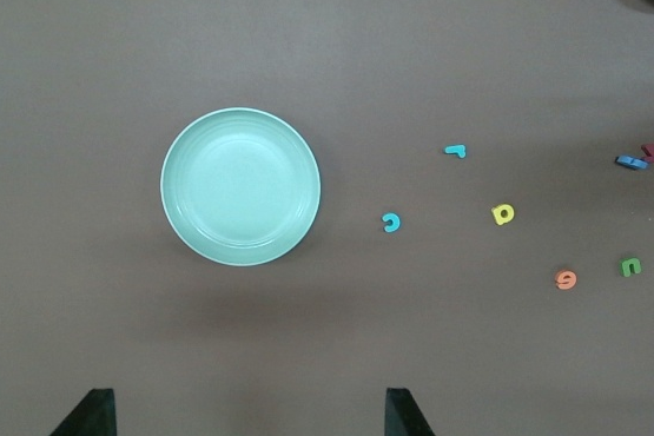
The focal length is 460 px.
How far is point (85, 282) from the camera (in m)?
0.62
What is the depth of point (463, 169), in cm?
58.9
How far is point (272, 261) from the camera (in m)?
0.61
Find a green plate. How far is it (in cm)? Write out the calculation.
Location: (242, 185)
Opposite edges: (184, 130), (297, 243)
Apparent size = √((297 − 184)² + (243 − 130)²) = 160 px
Real size ≈ 19.8 cm
Depth = focal length × real size / apparent size = 460 × 19.8 / 160 = 56.9 cm
